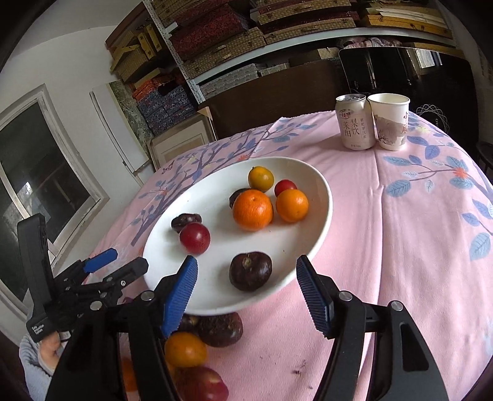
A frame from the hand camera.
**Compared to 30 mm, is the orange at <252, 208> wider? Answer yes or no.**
Yes

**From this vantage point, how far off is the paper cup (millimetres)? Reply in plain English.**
The paper cup appears at a camera distance of 185 mm.

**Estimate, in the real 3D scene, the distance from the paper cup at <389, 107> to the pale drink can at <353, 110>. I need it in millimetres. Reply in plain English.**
As the crow flies, the paper cup at <389, 107> to the pale drink can at <353, 110> is 61 mm.

